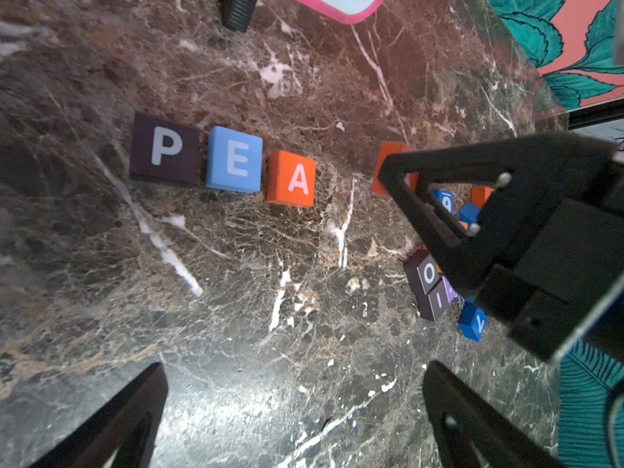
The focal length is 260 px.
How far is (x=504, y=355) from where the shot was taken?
1.361ft

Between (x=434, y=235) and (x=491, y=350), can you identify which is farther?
(x=491, y=350)

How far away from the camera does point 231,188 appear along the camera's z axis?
0.485 feet

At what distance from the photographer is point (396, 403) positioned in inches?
10.27

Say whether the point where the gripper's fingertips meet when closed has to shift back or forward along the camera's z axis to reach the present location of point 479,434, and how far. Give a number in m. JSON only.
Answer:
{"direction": "back", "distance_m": 0.024}

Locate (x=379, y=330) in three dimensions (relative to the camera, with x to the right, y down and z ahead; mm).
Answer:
(60, 81, 245)

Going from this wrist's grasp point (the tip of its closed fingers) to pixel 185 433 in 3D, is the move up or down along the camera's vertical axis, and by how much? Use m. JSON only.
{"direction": "down", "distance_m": 0.057}

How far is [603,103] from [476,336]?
0.636 metres

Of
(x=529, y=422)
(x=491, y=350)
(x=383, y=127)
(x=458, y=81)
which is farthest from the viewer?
(x=529, y=422)

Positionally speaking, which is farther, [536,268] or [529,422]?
[529,422]

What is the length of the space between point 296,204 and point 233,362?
0.333 feet

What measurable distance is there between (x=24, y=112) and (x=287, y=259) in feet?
0.490

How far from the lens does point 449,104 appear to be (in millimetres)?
315

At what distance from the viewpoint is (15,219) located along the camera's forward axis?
0.334 feet

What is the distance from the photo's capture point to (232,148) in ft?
0.472

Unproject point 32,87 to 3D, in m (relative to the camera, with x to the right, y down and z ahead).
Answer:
(-0.123, -0.060, 0.104)

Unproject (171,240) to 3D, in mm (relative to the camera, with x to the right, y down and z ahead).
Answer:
(-78, 3, 139)

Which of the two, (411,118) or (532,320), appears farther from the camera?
(411,118)

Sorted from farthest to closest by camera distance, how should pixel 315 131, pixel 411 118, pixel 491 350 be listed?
pixel 491 350 > pixel 411 118 > pixel 315 131

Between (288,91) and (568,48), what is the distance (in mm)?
586

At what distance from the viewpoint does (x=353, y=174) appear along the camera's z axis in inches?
8.78

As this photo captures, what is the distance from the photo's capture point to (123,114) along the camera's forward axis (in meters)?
0.125

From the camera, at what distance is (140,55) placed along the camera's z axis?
128 millimetres

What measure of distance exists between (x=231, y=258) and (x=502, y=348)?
43.5 centimetres

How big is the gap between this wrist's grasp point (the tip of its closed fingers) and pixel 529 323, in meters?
0.080

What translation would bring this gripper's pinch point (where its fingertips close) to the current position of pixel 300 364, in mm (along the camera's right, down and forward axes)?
(-2, 40, 96)

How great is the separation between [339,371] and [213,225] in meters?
0.149
